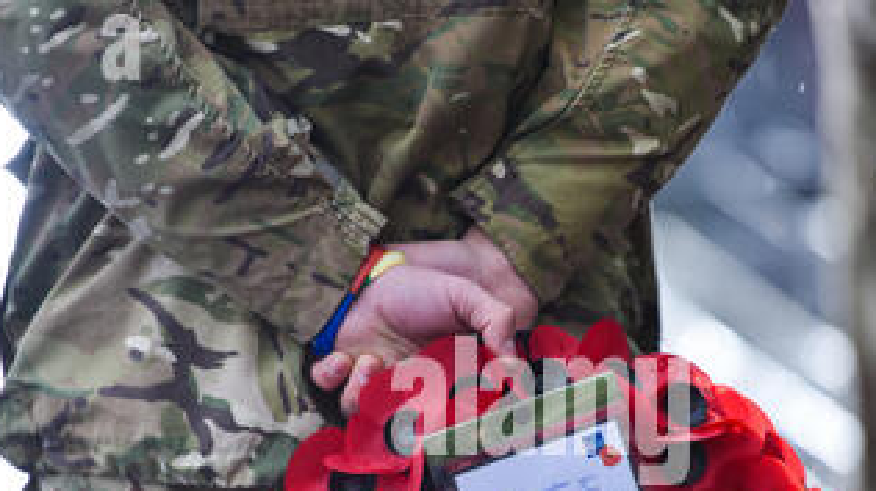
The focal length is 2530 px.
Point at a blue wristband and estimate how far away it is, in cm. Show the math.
Pixel: (345, 306)
Endpoints: (314, 356), (381, 248)
Apparent span = √((381 − 314)² + (356 − 248)²) = 127 px
Physical span ≈ 8.3 cm
Distance = focal length × physical span / apparent span = 2530 × 8.3 / 127 = 165.3 cm
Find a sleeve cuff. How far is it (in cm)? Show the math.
Pixel: (325, 262)
Endpoints: (286, 331), (358, 198)
Apparent span = √((358 − 286)² + (331 − 198)²) = 151 px
Physical span ≈ 9.8 cm
Distance = focal length × physical span / apparent span = 2530 × 9.8 / 151 = 164.2 cm
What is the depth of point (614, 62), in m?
1.691
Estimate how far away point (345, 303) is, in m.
1.647
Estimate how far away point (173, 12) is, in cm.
167.4
